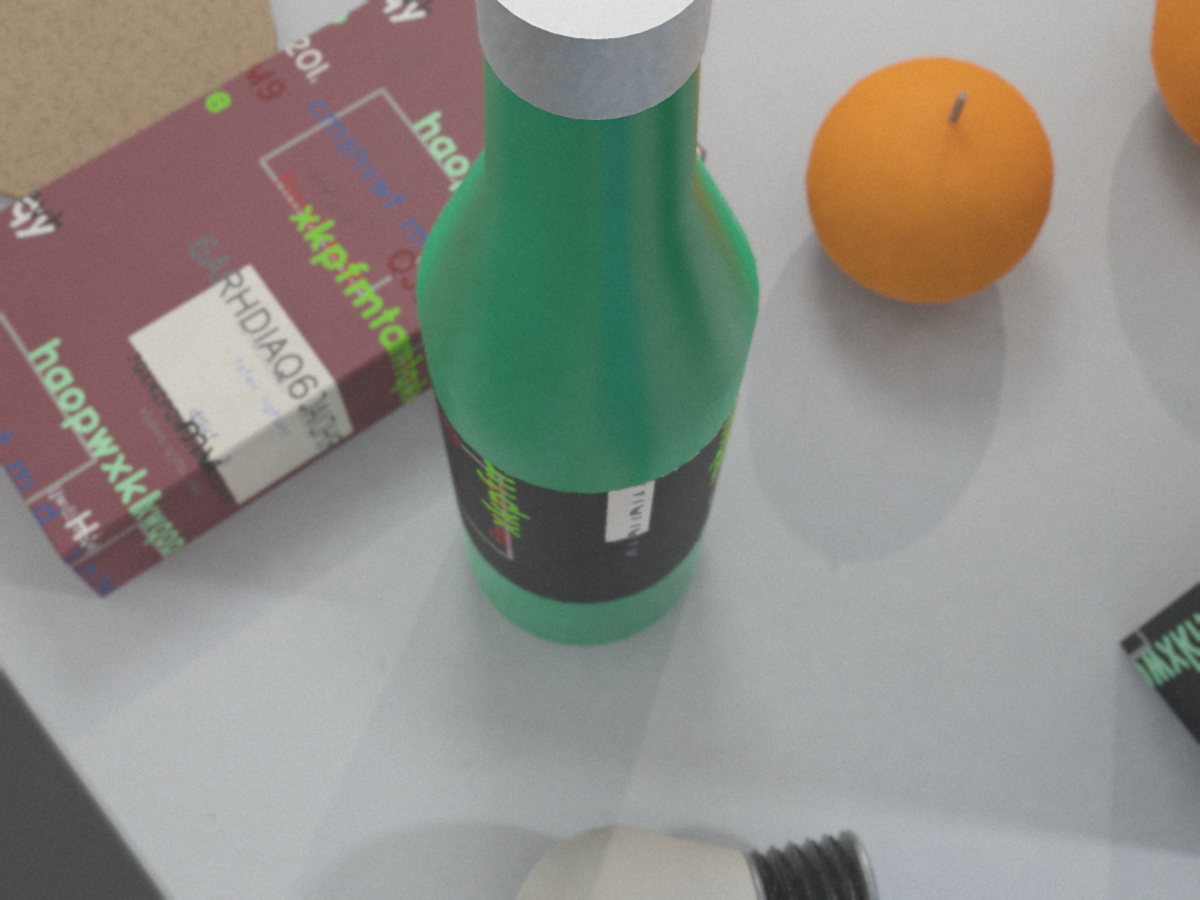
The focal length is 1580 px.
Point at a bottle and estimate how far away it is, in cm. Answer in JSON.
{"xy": [587, 317], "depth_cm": 24.1}
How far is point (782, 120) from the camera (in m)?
0.449
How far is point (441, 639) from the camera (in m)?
0.394
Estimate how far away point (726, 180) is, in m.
0.442
